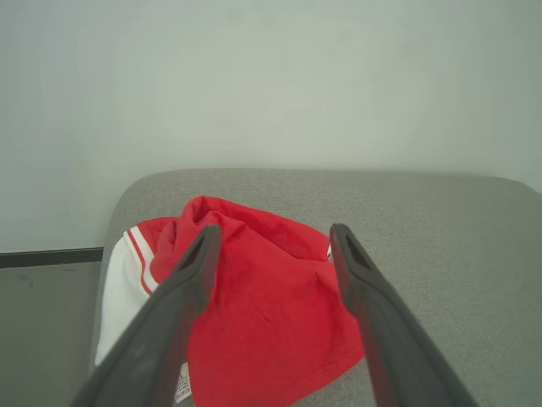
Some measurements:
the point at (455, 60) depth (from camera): 45.5 cm
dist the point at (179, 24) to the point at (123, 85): 12.1 cm
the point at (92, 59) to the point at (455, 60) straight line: 55.4 cm
